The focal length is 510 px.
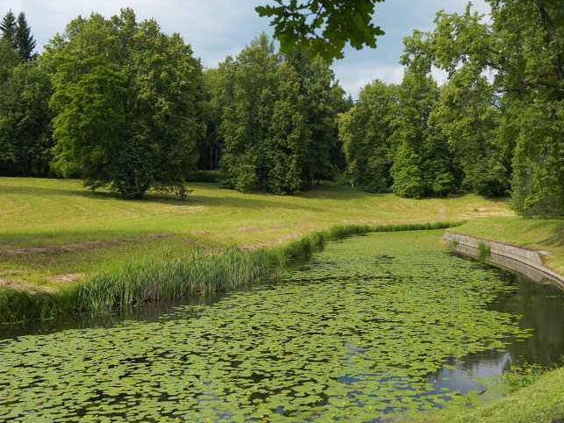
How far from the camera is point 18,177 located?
4952cm

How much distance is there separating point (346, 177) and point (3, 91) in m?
40.0

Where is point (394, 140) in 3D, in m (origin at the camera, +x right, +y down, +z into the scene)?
(15.34, -9.61, 67.25)

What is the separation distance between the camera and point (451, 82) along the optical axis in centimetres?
2115

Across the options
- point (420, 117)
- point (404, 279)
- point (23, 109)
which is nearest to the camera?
point (404, 279)

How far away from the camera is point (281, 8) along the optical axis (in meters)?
3.87

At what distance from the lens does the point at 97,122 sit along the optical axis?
41.3 meters

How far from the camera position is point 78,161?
42499 mm

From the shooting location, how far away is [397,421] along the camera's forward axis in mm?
7707

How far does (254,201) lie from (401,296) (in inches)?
1317

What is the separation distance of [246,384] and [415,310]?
22.4ft

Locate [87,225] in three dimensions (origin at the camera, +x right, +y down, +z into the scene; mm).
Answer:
(-9983, 599, 28938)

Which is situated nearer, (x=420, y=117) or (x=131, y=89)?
(x=131, y=89)

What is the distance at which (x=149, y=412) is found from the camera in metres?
8.49

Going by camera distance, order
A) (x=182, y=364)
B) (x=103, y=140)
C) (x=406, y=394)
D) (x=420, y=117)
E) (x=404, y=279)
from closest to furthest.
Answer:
(x=406, y=394) < (x=182, y=364) < (x=404, y=279) < (x=103, y=140) < (x=420, y=117)

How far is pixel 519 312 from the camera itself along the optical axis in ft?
45.6

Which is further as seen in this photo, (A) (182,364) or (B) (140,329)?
(B) (140,329)

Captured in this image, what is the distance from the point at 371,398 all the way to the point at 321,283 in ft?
35.5

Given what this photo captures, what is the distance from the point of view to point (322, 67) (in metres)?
69.1

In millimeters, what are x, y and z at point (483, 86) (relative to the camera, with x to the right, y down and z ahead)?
(8870, -5478, 20998)

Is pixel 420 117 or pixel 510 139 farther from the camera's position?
pixel 420 117

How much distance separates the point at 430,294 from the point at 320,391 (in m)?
8.88

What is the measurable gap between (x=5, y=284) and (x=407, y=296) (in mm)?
11705
